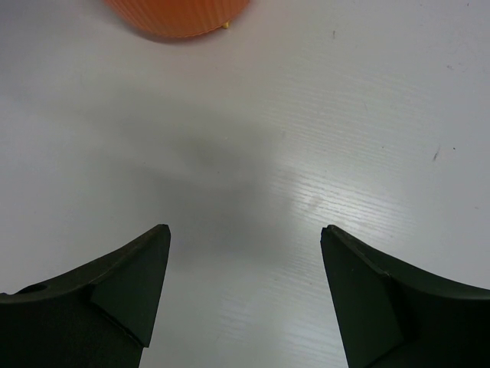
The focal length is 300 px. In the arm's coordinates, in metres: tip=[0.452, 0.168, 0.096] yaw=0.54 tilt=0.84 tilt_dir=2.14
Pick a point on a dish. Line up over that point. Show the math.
Dish: pixel (176, 19)
Where the gripper would land: (251, 210)
Offset right in the image ≈ -0.048 m
Offset up in the image ≈ 0.132 m
Image right, in the arm's axes = (cos(yaw), sin(yaw)) = (cos(0.54), sin(0.54)) = (0.858, 0.514)
Image up, in the arm's axes = (-sin(yaw), cos(yaw)) = (-0.514, 0.858)
Move = offset right * image right + offset up * image up = -0.048 * (0.858, 0.514) + 0.132 * (-0.514, 0.858) = (-0.109, 0.089) m
New position = tip + move = (0.452, 0.168) + (-0.109, 0.089) = (0.343, 0.257) m
Distance to move = sqrt((-0.109)^2 + 0.089^2) = 0.141 m
Already lined up (within 0.02 m)? 0.141 >= 0.02, so no
